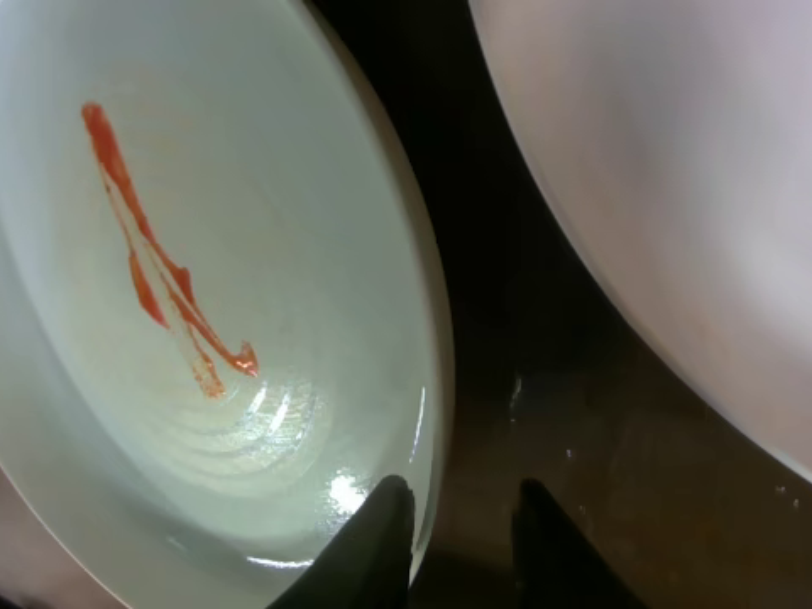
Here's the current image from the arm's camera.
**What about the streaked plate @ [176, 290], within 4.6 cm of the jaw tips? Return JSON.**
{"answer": false}

